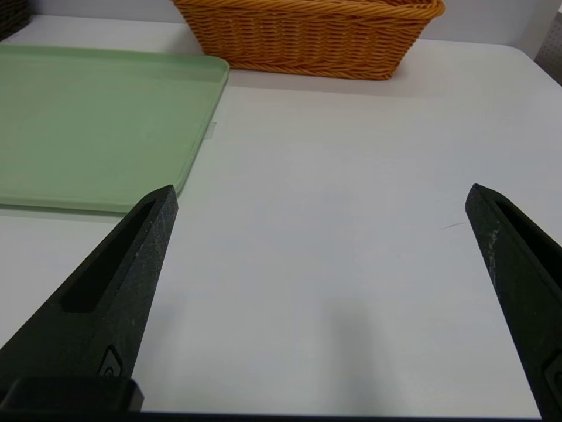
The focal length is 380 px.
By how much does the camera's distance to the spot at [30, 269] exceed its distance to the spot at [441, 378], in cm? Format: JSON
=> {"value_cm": 4.2}
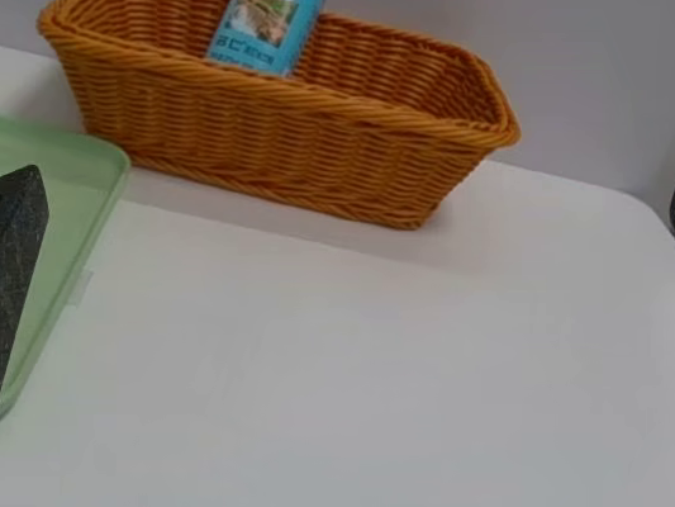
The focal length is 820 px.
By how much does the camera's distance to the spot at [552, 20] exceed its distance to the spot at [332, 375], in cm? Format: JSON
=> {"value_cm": 25.0}
